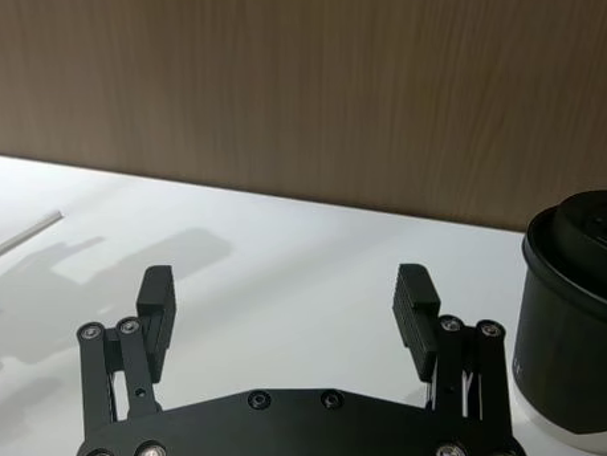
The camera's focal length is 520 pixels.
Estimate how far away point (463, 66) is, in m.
0.353
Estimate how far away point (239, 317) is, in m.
0.335
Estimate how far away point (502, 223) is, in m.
0.395
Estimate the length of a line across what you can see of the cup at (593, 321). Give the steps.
True size: about 12.1 cm
Opposite edges: (593, 191), (593, 448)
Size in pixels = 448 - 191 = 257 px
